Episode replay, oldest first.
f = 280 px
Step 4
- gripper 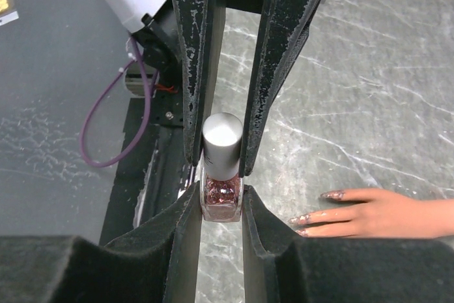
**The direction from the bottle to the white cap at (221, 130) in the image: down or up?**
up

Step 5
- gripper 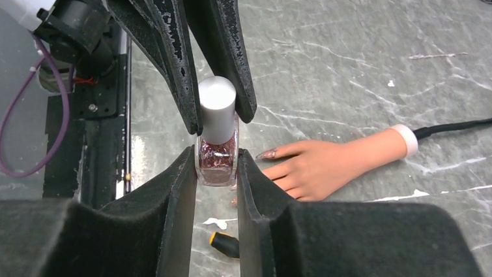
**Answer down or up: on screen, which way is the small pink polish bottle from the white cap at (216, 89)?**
down

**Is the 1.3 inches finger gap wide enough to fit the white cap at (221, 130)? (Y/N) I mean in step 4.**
Y

